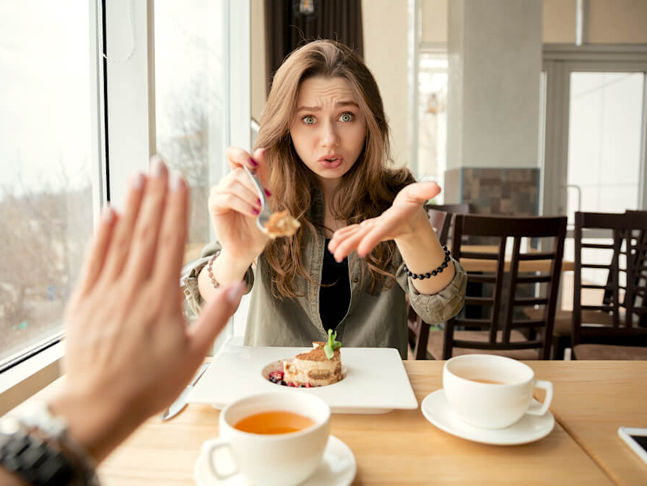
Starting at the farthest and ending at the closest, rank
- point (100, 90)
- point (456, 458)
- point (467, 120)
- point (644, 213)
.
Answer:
point (467, 120)
point (644, 213)
point (100, 90)
point (456, 458)

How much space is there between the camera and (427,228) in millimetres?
1024

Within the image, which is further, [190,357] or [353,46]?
[353,46]

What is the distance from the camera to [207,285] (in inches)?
44.2

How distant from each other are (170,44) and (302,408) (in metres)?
1.83

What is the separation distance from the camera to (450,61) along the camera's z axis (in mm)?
4409

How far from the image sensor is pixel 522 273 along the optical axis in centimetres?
375

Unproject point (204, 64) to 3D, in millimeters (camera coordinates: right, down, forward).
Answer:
(-650, -975, 2551)

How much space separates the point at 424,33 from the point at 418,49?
0.17 meters

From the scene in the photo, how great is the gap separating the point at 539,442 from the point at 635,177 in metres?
5.05

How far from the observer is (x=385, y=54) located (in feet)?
15.2

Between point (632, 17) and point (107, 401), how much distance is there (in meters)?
5.70

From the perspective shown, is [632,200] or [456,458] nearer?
[456,458]

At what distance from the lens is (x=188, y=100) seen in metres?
2.25

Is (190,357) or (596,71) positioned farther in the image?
(596,71)

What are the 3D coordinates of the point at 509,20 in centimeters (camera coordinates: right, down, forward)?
(158, -190, 403)

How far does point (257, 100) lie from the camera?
3369mm

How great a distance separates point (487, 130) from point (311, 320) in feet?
10.9

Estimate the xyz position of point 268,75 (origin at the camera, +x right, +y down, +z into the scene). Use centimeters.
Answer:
(-45, -135, 377)

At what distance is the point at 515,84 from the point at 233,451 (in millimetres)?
4271

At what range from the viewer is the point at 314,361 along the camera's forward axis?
0.83 metres

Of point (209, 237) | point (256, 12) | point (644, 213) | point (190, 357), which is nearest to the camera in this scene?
point (190, 357)

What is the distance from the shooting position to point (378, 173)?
1.41m
